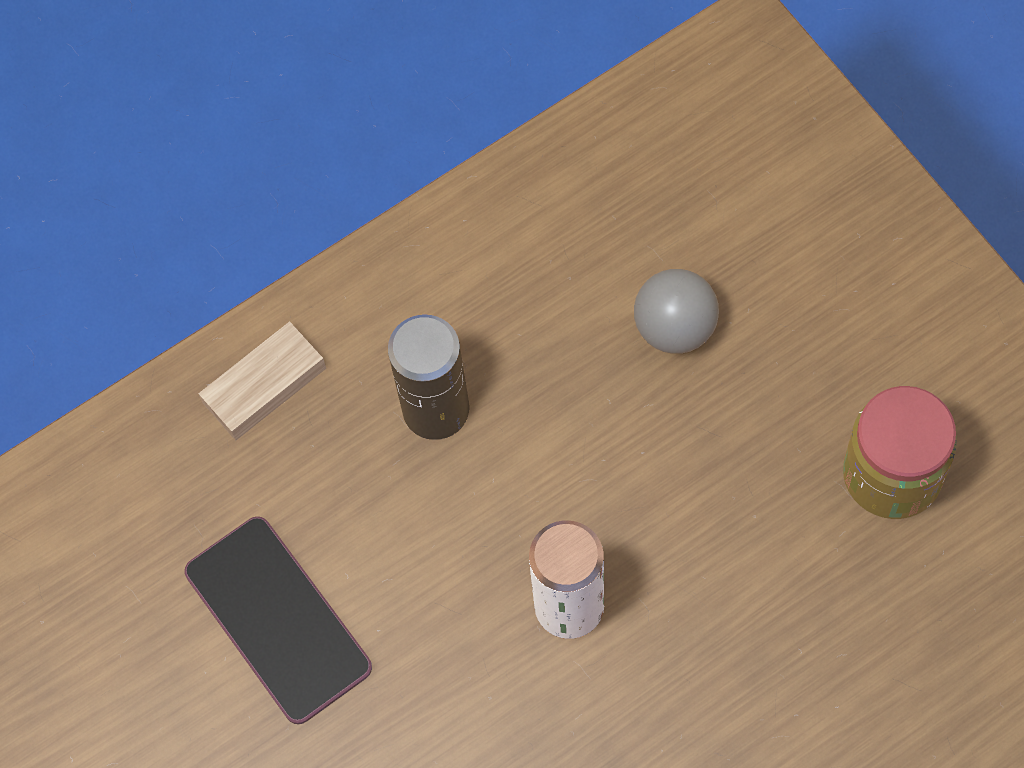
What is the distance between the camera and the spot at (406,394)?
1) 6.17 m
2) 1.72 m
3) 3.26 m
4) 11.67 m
2) 1.72 m
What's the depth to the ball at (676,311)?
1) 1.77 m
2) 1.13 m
1) 1.77 m
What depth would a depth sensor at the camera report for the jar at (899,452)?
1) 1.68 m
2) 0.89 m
1) 1.68 m
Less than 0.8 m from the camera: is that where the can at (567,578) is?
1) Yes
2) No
2) No
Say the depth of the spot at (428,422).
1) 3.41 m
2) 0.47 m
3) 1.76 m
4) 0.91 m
3) 1.76 m
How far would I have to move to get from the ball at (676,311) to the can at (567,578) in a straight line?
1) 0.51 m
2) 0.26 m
2) 0.26 m
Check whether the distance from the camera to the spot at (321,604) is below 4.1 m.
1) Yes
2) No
1) Yes
